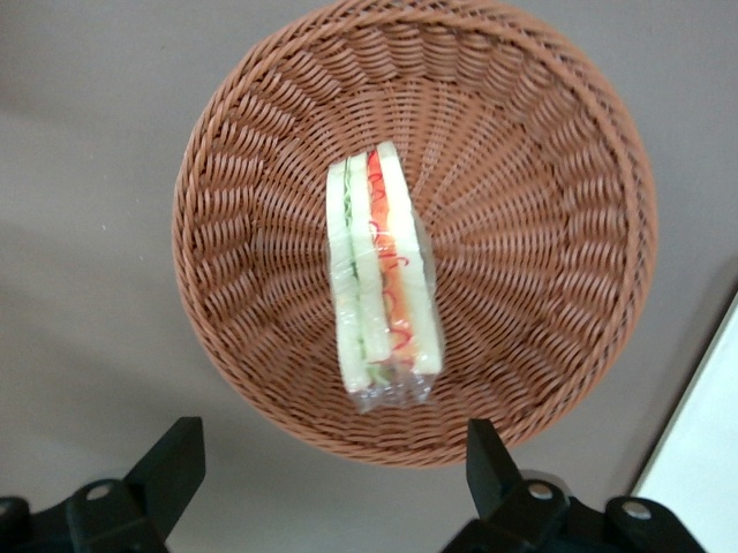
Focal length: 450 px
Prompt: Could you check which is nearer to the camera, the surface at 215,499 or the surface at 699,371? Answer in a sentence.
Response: Looking at the surface at 215,499 and the surface at 699,371, the camera sits closer to the surface at 699,371.

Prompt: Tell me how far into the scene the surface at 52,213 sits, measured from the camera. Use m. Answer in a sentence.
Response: The z-distance from the camera to the surface at 52,213 is 0.345 metres.

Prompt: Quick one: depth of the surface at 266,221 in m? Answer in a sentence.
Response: The camera depth at the surface at 266,221 is 0.316 metres.

